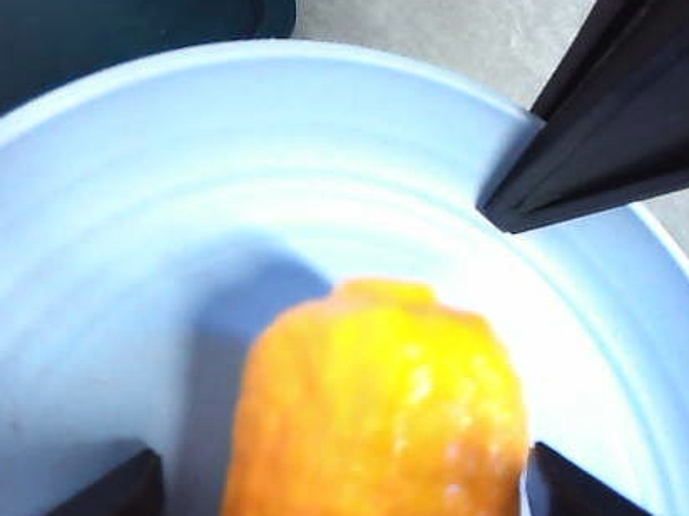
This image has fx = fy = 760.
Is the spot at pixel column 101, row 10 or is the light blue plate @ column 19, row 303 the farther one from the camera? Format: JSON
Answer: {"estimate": "spot at pixel column 101, row 10"}
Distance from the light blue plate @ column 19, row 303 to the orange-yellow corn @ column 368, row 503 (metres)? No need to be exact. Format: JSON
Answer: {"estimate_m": 0.06}
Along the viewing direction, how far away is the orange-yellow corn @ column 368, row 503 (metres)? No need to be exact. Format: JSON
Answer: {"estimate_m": 0.10}
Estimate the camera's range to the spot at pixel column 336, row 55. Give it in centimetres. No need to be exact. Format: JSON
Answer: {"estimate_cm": 13}
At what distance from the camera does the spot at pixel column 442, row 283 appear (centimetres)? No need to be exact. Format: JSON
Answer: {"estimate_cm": 16}
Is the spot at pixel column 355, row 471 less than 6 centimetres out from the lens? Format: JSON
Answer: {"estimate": false}
